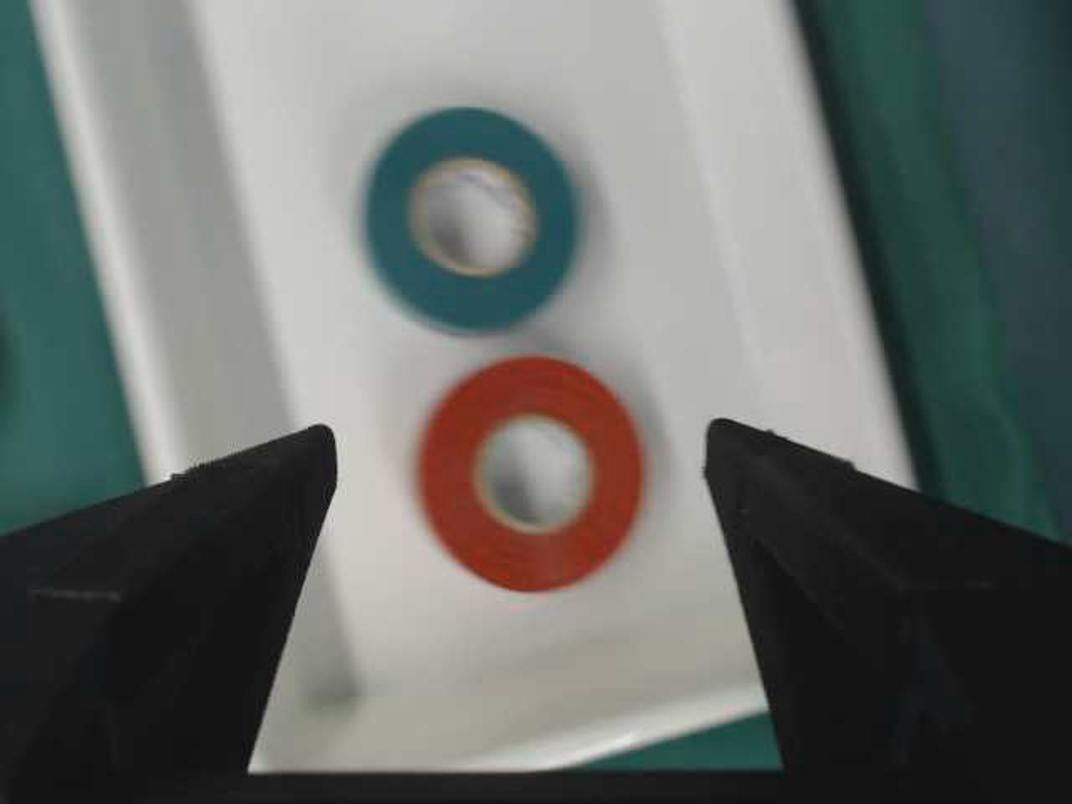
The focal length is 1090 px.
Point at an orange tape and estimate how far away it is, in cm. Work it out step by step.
Pixel: (523, 386)
Opposite edges: (451, 392), (612, 553)
Apparent size = √((612 − 451)² + (553 − 392)²) = 228 px
True size ≈ 7.2 cm
Distance = focal length × true size / apparent size = 1090 × 7.2 / 228 = 34.4 cm
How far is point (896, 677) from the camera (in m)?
0.09
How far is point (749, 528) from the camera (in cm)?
13.4
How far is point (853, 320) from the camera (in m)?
0.33
